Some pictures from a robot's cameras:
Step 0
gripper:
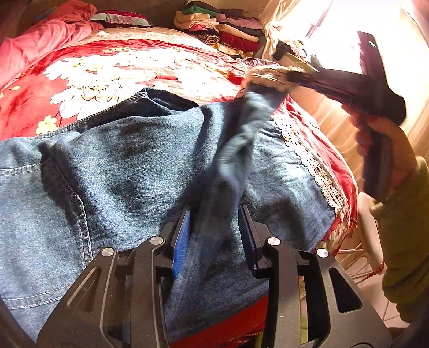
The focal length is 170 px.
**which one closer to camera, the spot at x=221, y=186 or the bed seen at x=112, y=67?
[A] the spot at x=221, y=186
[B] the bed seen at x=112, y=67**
[A]

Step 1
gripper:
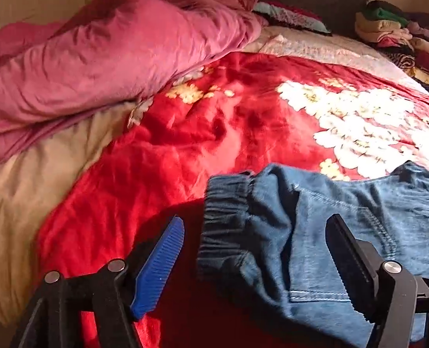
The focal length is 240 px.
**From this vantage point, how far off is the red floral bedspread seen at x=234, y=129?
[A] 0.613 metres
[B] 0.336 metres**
[B]

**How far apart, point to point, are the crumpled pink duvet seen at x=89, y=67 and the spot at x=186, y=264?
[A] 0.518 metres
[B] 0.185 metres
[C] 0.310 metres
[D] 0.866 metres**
[C]

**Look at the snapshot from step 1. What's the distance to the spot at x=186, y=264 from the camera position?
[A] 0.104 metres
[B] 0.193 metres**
[B]

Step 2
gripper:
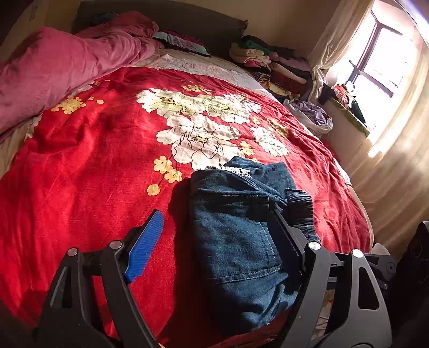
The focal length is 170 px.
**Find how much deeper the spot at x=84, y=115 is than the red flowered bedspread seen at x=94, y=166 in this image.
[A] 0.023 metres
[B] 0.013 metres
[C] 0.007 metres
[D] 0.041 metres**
[D]

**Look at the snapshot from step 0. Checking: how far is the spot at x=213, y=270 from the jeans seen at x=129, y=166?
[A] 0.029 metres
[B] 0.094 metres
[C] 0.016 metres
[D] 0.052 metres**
[B]

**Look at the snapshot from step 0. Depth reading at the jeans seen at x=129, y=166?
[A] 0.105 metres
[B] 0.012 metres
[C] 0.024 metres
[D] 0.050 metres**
[A]

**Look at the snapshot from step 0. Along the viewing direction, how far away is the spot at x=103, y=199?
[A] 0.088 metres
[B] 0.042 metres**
[A]

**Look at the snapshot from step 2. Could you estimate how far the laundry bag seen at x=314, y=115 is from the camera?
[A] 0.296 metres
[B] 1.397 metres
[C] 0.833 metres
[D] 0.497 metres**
[B]

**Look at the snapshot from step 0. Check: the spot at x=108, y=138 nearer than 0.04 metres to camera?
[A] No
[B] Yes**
[A]

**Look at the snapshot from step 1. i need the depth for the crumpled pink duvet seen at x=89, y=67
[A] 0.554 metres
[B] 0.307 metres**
[B]

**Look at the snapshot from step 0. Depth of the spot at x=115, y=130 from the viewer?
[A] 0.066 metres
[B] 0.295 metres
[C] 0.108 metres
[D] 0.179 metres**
[C]

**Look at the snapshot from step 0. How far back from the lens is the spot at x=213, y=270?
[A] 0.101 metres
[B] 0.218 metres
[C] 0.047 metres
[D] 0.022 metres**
[A]

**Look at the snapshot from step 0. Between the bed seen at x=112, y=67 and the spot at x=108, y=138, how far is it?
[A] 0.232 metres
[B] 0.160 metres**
[A]

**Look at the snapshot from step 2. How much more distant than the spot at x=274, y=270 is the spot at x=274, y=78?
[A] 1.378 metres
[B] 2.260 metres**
[A]

